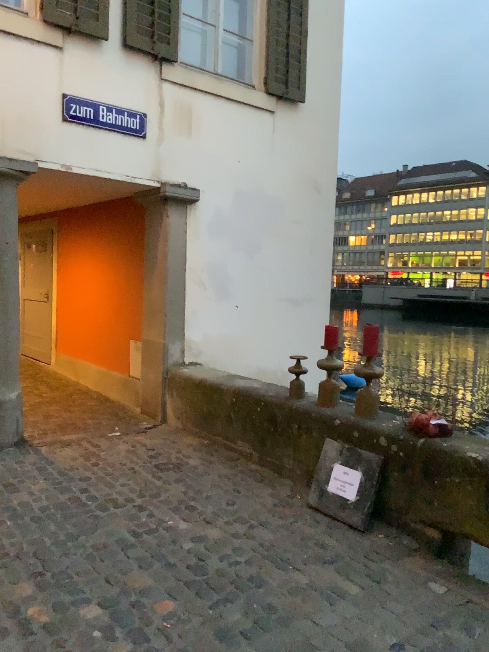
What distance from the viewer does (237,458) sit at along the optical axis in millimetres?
4320

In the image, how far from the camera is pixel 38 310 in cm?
452

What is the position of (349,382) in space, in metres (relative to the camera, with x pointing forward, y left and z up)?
(3.68, -0.72, -0.43)

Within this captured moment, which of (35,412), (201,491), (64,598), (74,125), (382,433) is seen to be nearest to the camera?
(64,598)

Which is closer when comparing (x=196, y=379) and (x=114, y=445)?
(x=114, y=445)

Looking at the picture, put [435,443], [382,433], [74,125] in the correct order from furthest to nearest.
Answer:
[74,125]
[382,433]
[435,443]

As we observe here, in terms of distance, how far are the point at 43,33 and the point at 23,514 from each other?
11.6 ft

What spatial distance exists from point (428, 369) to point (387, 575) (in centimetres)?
127

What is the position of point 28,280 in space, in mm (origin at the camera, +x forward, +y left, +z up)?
(4406, 1753, 315)

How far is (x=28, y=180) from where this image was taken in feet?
13.8

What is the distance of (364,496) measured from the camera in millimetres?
3305

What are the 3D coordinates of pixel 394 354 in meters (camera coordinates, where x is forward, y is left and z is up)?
(3.50, -0.98, -0.23)

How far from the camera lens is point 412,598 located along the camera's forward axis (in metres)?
2.54

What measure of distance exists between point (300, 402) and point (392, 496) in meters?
0.94

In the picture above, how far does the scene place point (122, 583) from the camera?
248 cm

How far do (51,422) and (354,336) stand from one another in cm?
276

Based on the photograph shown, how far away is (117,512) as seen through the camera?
322 centimetres

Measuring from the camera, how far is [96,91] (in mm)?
4523

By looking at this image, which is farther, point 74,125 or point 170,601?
point 74,125

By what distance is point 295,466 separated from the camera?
153 inches

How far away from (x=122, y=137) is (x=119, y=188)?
1.43ft

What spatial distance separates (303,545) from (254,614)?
2.33 feet

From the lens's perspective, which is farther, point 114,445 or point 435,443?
point 114,445
